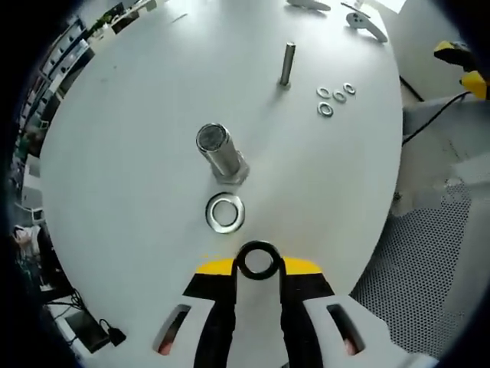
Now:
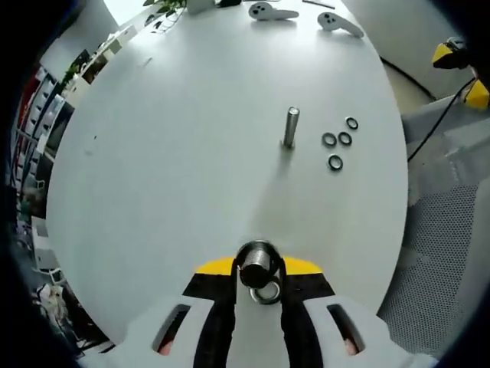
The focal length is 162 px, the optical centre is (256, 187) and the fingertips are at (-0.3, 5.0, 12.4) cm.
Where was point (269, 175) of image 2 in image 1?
[259, 102]
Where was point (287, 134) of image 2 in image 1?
[284, 68]
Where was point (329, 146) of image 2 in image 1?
[323, 97]
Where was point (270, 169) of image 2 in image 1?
[262, 98]
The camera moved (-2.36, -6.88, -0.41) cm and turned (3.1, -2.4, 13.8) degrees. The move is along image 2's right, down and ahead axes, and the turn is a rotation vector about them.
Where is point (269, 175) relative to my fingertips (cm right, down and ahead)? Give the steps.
Match in image 1: (259, 102)
Lens distortion: too large to triangulate
Depth by eye ≈ 16.8 cm
Right of the camera = (x - centre x) · depth / focal length = (269 - 256) · 16.8 / 162 = 1.3 cm
Down from the camera = (y - centre y) · depth / focal length = (175 - 187) · 16.8 / 162 = -1.2 cm
Offset = (right, down, depth) - fingertips = (1.3, -1.2, 16.8) - (-0.3, 5.0, 12.4) = (1.6, -6.2, 4.4) cm
Between the fingers? no
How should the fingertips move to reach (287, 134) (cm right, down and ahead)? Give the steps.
Match in image 1: (284, 68)
Lens distortion: too large to triangulate
Depth by eye ≈ 14.7 cm
Right of the camera ≈ 3.0 cm
Down from the camera ≈ -5.0 cm
Offset = (right, down, depth) - fingertips = (3.0, -5.0, 14.7) - (-0.3, 5.0, 12.4) = (3.3, -10.0, 2.3) cm
Between the fingers? no
